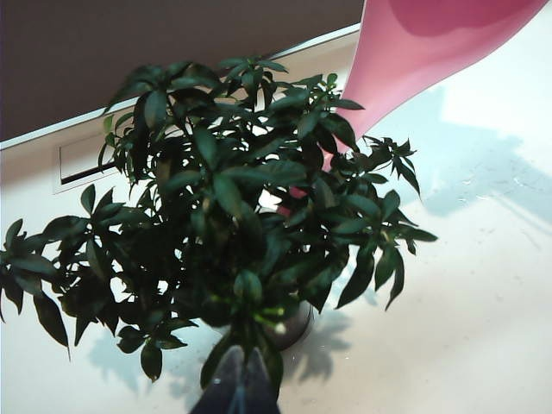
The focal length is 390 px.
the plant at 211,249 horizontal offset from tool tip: 2.2cm to the left
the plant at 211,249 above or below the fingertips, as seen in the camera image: above
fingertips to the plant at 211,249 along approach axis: 7.4cm
